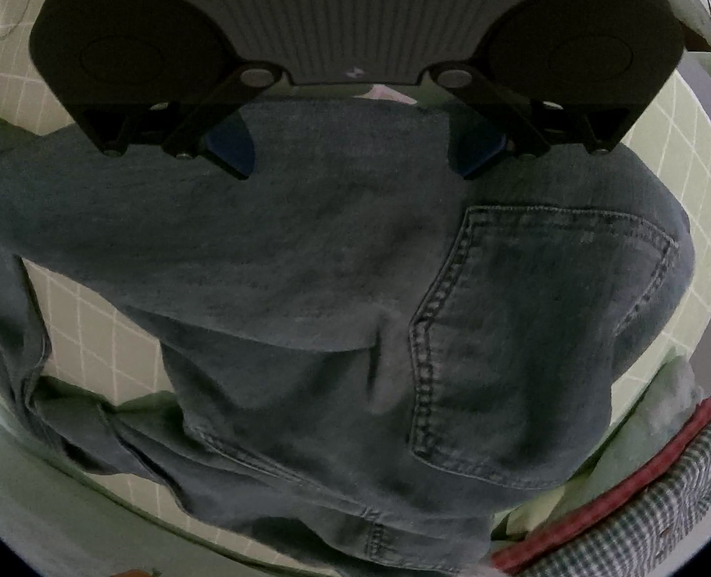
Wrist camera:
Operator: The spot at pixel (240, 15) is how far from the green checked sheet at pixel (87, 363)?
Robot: about 0.259 m
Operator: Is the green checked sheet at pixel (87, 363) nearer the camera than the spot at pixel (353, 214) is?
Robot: no
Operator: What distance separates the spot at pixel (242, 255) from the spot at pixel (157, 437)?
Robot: about 0.149 m
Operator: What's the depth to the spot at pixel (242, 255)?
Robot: about 0.137 m
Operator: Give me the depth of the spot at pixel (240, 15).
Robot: about 0.037 m
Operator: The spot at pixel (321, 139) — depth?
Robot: about 0.128 m
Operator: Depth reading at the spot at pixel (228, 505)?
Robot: about 0.203 m
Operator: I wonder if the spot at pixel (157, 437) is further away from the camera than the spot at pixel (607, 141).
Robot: yes
